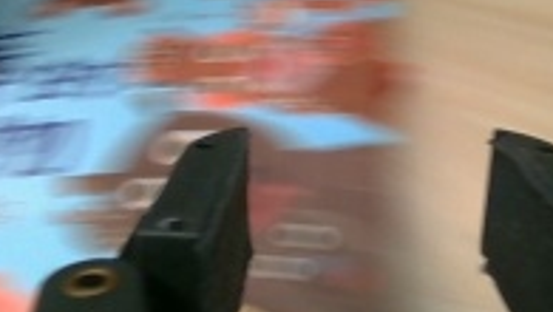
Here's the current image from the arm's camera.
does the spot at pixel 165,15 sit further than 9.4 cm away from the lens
Yep.
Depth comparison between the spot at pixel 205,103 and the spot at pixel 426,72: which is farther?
The spot at pixel 426,72.
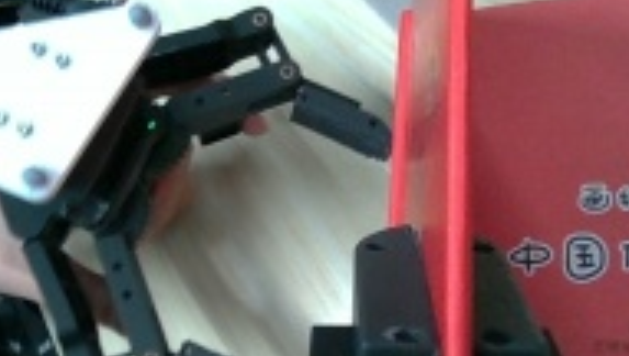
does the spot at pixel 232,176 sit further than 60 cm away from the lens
Nope.
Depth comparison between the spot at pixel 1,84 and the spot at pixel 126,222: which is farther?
The spot at pixel 126,222.
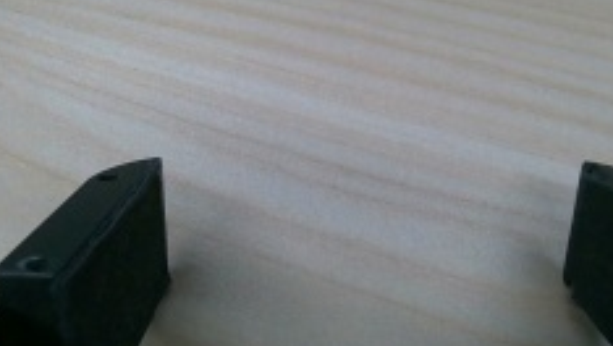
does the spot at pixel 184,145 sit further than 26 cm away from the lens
Nope.
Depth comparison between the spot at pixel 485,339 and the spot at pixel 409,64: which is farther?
The spot at pixel 409,64.
